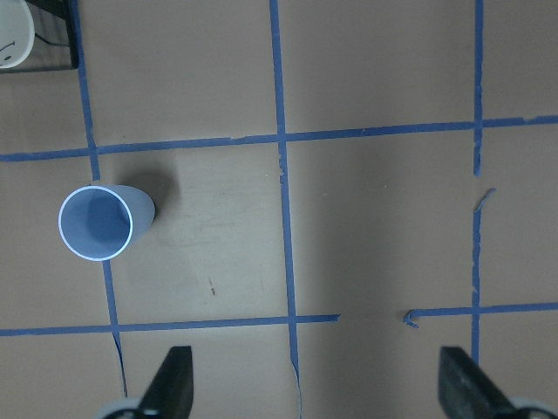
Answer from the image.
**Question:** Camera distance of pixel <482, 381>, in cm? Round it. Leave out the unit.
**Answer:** 12

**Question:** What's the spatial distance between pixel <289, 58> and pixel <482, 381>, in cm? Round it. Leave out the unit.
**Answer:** 44

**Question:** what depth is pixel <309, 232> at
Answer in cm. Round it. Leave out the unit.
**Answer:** 52

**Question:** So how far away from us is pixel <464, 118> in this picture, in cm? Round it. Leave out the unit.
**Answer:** 49

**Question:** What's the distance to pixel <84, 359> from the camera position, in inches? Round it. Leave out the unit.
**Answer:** 22

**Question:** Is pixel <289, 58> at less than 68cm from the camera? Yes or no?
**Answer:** Yes

